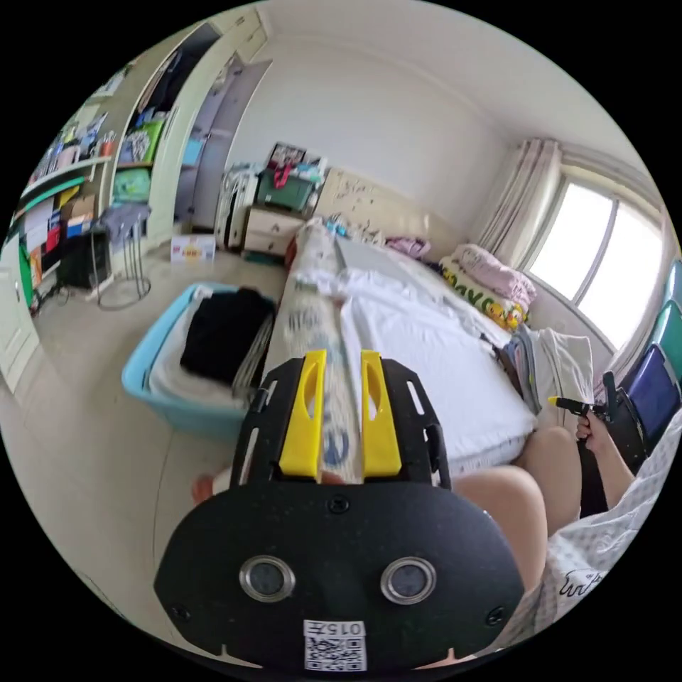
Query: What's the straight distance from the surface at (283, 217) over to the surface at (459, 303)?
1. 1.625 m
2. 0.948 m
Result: 1
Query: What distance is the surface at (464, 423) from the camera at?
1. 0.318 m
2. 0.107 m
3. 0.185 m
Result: 1
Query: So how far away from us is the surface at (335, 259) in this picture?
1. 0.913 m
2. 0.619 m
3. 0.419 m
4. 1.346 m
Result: 1
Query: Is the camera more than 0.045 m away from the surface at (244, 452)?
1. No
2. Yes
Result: 2
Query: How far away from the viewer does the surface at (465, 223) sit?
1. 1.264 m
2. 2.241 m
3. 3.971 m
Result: 2
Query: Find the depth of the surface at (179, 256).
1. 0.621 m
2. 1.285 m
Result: 2
